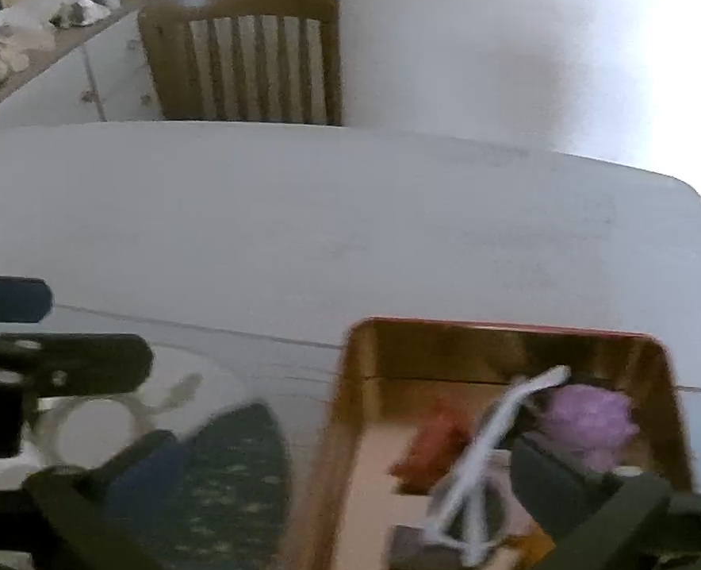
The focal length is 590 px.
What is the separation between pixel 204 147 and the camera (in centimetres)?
61.0

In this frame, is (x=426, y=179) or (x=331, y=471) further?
(x=426, y=179)

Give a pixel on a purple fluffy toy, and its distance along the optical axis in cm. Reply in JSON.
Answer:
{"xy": [589, 420], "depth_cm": 27.5}

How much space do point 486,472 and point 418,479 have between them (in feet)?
0.144

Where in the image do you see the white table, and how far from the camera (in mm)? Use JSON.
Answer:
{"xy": [282, 221], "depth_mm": 502}

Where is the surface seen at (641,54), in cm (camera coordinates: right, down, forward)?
(59.0, -47.3, 103.3)

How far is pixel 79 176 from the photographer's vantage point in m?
0.595

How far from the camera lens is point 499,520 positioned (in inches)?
10.44

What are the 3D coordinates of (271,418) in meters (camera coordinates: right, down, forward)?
(-0.049, 0.082, 0.354)

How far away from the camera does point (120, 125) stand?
2.217ft

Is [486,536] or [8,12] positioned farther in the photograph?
[8,12]

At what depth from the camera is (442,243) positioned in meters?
0.466

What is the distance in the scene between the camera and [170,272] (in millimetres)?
463

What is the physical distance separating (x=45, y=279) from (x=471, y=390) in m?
0.372

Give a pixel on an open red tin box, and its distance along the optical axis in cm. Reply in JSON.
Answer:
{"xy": [520, 333], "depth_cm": 31.4}

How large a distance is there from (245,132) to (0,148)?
36.4 cm

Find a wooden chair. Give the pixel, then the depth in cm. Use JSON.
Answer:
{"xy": [250, 55], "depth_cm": 119.4}

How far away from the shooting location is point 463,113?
1231 mm

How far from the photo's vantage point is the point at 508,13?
1058 millimetres

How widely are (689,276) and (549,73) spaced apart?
83.3 cm

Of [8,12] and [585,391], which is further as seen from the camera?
[8,12]
